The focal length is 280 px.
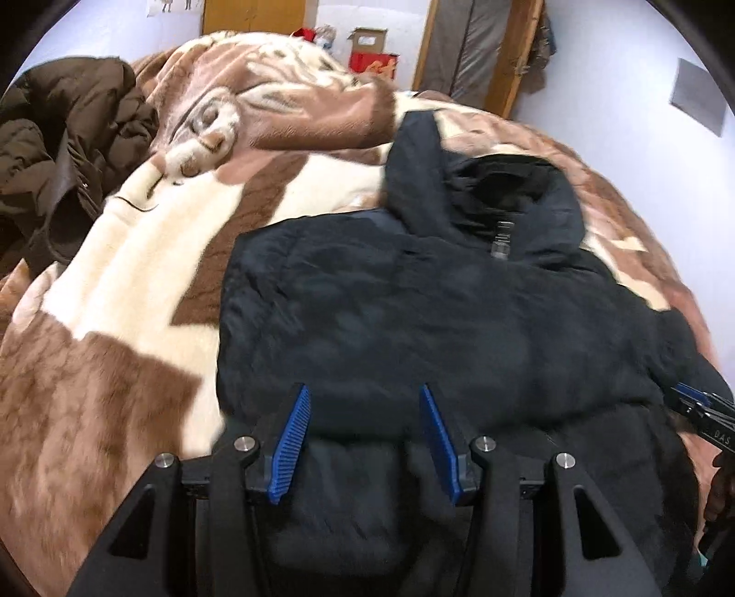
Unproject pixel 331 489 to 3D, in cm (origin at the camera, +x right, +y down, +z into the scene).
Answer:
(-1.6, 8.7, 12.3)

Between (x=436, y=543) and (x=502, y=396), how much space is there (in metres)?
0.096

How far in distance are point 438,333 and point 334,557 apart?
0.467ft

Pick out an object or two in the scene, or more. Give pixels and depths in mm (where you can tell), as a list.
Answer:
- brown puffer coat (60,155)
- dark navy hooded puffer jacket (413,312): 179 mm

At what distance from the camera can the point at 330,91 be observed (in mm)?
428

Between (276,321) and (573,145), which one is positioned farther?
(573,145)

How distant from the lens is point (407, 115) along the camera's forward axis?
0.302 metres

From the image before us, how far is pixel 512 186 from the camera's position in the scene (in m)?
0.263

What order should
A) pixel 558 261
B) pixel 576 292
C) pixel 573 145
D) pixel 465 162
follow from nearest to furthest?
pixel 576 292 → pixel 558 261 → pixel 465 162 → pixel 573 145

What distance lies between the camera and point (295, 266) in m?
0.184

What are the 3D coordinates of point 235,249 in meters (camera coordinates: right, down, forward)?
(-0.100, -0.052, 0.202)

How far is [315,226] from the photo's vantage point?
0.205 meters

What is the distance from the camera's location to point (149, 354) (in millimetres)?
182

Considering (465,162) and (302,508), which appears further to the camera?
(465,162)

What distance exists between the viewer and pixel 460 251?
0.216 m

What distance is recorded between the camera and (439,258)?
0.678 ft

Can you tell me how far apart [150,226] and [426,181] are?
31.8 cm

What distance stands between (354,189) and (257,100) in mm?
278
